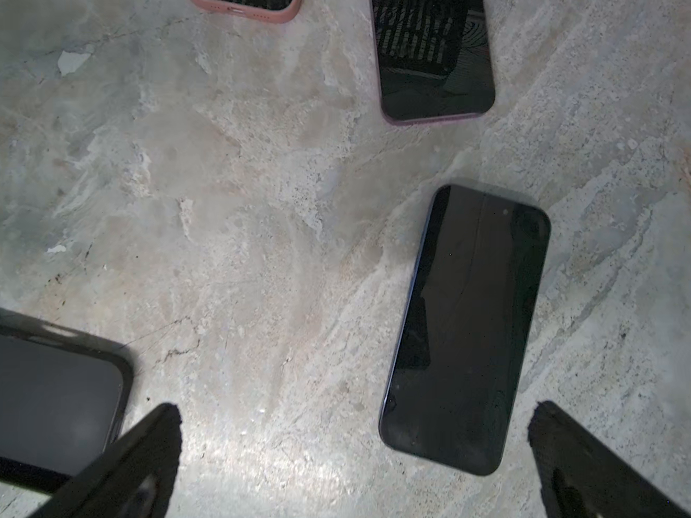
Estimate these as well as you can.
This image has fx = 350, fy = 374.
1. Would pushing the pink-cased phone near (280, 15) toward the gripper mean moving it leftward in the camera's view?
no
2. Counting everything to the gripper's left as seen by the camera, is the pink-cased phone near (280, 15) one of the things counted?
yes
3. Someone facing the camera is told to glance toward the black case near (8, 406). With 12 o'clock straight ahead, should they glance nearer 9 o'clock or 3 o'clock?
3 o'clock
